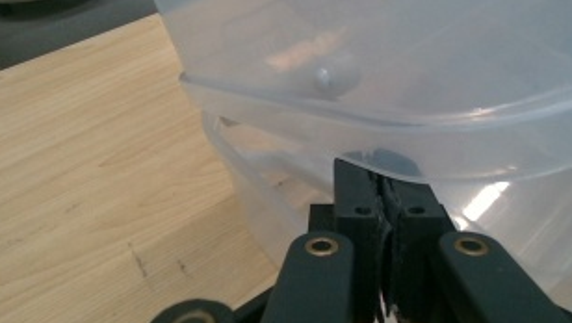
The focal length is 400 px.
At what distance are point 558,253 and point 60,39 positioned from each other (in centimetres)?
168.8

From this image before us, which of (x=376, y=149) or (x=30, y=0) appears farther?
(x=30, y=0)

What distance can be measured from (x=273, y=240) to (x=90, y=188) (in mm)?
154

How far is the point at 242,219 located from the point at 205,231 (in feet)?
0.085

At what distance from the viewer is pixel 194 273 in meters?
0.262

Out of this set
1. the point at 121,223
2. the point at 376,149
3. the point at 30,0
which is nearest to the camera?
the point at 376,149

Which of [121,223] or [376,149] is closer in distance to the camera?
[376,149]

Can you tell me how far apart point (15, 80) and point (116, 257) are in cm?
23.9

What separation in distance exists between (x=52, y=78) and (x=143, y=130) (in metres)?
0.127

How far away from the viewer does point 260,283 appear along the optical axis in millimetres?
254

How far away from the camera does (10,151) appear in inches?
13.60

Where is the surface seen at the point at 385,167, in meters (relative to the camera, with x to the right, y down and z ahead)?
(0.027, 0.002, 0.109)

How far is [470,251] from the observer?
6.9cm

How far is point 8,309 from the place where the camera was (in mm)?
259

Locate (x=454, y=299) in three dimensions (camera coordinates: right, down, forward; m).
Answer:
(0.027, 0.022, 0.063)

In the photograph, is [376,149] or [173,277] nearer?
[376,149]

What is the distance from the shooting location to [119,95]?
0.382m

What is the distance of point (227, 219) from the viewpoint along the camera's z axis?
28.5 cm

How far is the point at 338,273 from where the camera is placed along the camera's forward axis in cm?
6.5

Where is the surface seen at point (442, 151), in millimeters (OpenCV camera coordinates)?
(41, -3, 102)

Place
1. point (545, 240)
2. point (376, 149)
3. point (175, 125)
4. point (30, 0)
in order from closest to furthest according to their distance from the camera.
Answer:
1. point (376, 149)
2. point (545, 240)
3. point (175, 125)
4. point (30, 0)

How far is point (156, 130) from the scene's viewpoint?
13.74 inches

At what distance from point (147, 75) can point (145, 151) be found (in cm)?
10.0
